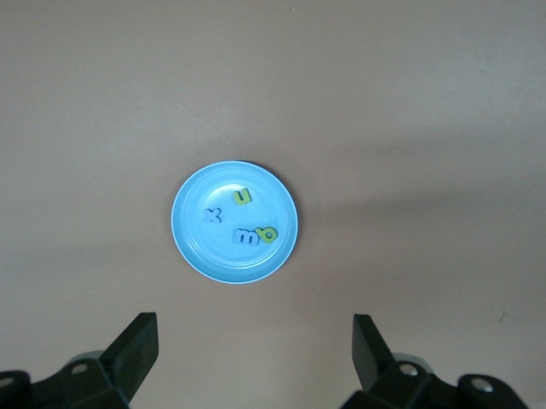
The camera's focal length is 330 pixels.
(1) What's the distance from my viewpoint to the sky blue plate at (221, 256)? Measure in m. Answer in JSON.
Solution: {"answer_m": 0.552}
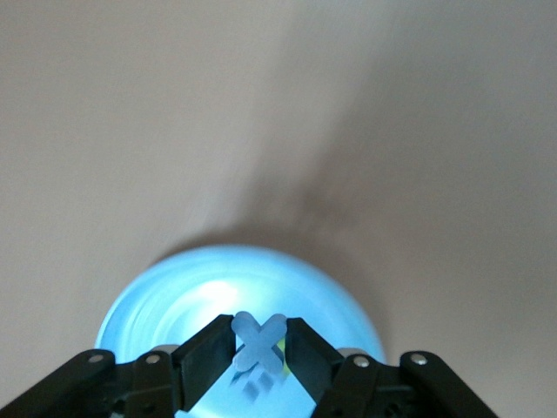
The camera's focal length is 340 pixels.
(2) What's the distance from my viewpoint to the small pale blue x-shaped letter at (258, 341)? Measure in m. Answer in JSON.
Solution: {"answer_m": 0.140}
